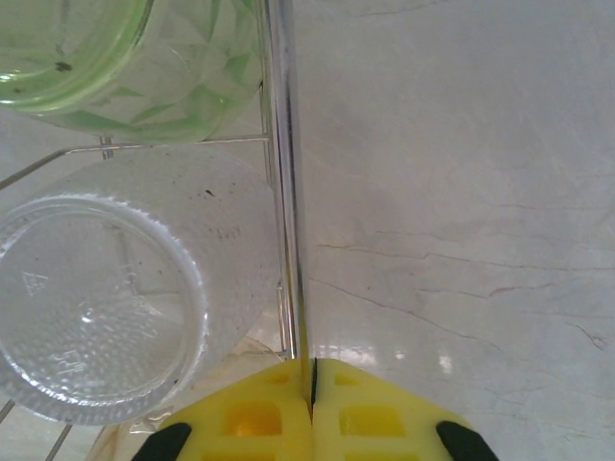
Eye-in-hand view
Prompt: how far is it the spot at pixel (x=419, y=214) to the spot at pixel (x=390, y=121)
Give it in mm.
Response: The segment joining the spot at pixel (x=419, y=214) and the spot at pixel (x=390, y=121) has a length of 42 mm.

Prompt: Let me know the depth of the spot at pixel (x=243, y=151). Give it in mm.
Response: Along the camera's viewing axis, the spot at pixel (x=243, y=151) is 174 mm out.

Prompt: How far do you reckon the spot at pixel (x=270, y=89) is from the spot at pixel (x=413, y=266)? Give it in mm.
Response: A straight line from the spot at pixel (x=270, y=89) to the spot at pixel (x=413, y=266) would be 100 mm long.

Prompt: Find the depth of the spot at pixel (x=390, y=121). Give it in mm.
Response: From the lens, the spot at pixel (x=390, y=121) is about 166 mm away.

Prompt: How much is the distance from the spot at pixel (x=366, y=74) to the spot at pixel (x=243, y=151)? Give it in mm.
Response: Measured point to point, the spot at pixel (x=366, y=74) and the spot at pixel (x=243, y=151) are 62 mm apart.

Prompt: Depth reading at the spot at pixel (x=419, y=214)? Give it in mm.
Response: The range from the camera to the spot at pixel (x=419, y=214) is 173 mm.

